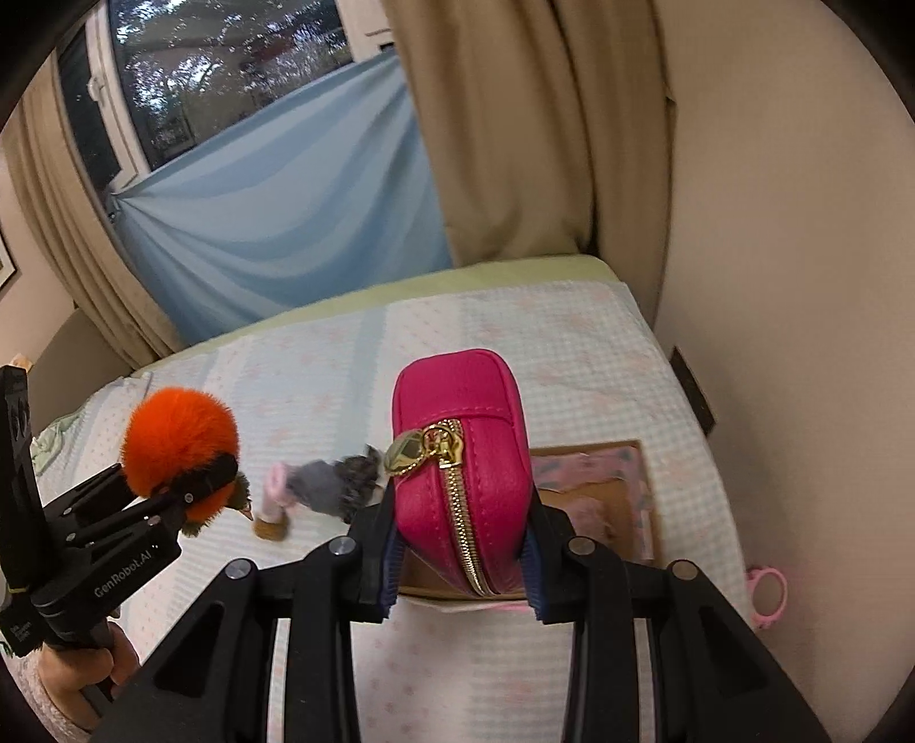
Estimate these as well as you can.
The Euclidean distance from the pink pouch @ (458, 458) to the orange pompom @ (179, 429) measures 5.9 inches.
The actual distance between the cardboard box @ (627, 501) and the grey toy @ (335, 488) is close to 15.1 inches.
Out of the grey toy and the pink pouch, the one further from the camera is the grey toy.
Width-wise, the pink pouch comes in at 1.5 inches.
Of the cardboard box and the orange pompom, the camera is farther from the cardboard box.
